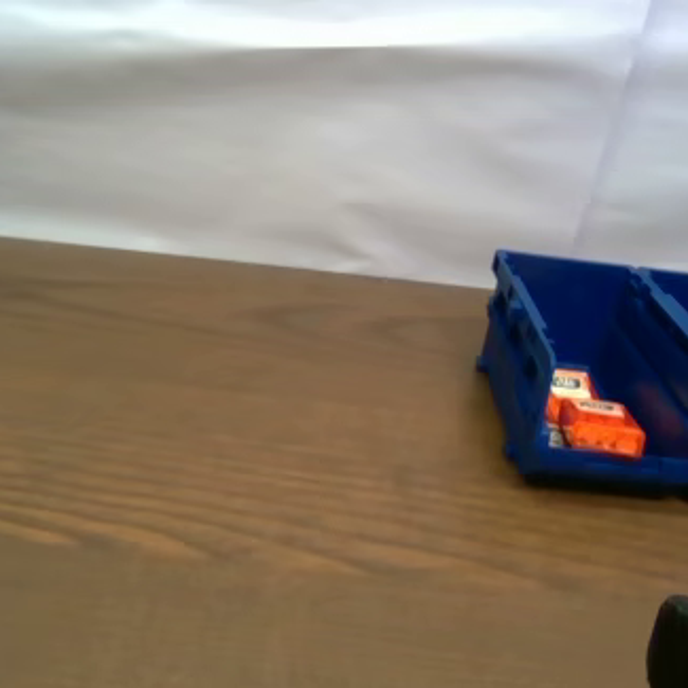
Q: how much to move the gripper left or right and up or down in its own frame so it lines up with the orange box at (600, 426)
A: Right 14.4 centimetres, down 11.3 centimetres.
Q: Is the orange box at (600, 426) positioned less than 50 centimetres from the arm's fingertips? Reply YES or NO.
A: YES.
